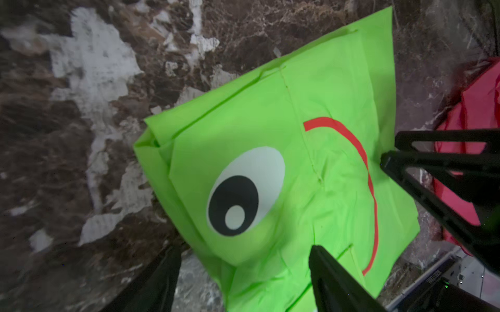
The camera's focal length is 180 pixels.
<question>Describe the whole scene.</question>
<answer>A creased, bright green sheet of soft material with a large cartoon eye and a red curved line on it lies on a dark brown surface with pale, worn patches. Dark gripper fingers reach in from the bottom edge, and another dark pronged shape comes in from the right. Something red is partly visible at the right side.</answer>
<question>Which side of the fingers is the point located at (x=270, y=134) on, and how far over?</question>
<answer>right 1.6 cm</answer>
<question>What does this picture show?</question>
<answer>A bright green piece of fabric or soft sheet with a cartoon eye and a red curved line lies on a worn, dark mottled surface, with dark gripper fingers at the edges of the view.</answer>
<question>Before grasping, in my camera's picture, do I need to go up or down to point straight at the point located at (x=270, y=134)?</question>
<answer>up</answer>
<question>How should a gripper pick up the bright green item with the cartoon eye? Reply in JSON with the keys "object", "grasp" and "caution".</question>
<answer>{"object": "bright green soft item with a cartoon eye", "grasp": "pinch a raised fold or a free edge between the fingers and lift slowly", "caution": "it looks thin and flexible, so expect it to sag or fold, and avoid scraping the surface beneath"}</answer>
